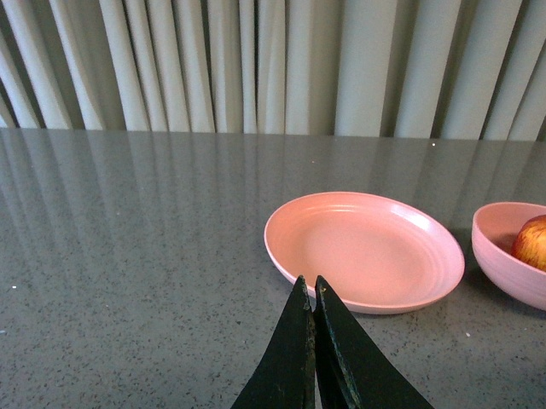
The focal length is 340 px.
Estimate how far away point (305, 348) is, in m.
0.07
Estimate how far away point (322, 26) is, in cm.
63.3
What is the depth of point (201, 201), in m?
0.46
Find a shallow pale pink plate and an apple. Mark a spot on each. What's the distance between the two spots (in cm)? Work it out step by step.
Shallow pale pink plate: at (387, 257), depth ≈ 35.4 cm
Apple: at (530, 244), depth ≈ 31.5 cm
Difference in the image plane ≈ 12.2 cm
Depth difference = 35.4 - 31.5 = 3.9 cm
Straight-line distance = sqrt(difference in the image plane^2 + depth difference^2) = sqrt(12.2^2 + 3.9^2) = 12.8 cm
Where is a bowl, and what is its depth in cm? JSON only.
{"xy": [497, 221], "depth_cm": 35.8}
